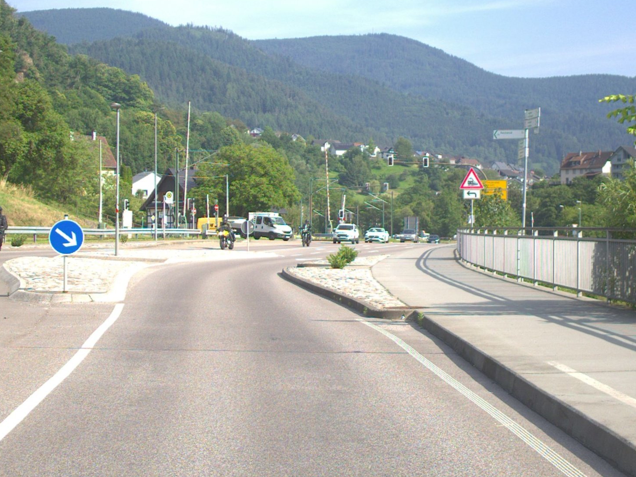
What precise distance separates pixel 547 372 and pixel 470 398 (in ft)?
2.76

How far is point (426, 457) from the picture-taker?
9.43 meters

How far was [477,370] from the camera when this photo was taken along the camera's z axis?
15225 millimetres

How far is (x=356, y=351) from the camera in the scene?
56.5 feet

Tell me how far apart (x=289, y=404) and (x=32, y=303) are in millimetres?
12753

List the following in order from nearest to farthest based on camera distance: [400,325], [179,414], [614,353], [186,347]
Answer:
[179,414], [614,353], [186,347], [400,325]

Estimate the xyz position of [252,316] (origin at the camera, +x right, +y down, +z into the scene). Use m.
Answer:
(-0.99, 1.17, 22.41)

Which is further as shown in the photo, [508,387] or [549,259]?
[549,259]

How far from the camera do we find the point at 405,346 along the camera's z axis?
17.8m

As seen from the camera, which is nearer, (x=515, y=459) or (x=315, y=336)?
(x=515, y=459)

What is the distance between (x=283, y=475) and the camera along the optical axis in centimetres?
871

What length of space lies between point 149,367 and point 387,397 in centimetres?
315

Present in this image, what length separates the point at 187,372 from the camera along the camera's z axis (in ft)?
47.4

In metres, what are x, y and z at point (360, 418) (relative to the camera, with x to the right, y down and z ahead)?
(0.32, 1.35, 11.28)

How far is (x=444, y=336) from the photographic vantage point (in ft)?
63.8

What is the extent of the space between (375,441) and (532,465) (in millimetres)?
1343

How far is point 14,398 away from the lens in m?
11.9

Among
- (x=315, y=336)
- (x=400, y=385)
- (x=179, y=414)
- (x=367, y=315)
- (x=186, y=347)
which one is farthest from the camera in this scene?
(x=367, y=315)

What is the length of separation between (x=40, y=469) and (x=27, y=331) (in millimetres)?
9753

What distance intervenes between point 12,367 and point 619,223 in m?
11.7

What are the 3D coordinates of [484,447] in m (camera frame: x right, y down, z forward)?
(1.11, 1.39, 10.01)

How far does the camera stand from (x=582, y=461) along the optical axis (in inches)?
371

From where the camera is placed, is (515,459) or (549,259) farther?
(549,259)
